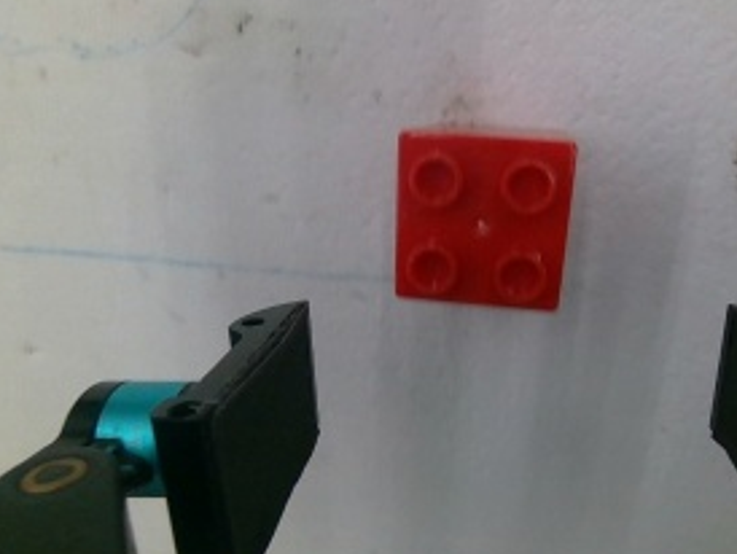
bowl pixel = bowl not visible
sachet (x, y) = no sachet in this image
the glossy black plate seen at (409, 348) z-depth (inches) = not in this picture
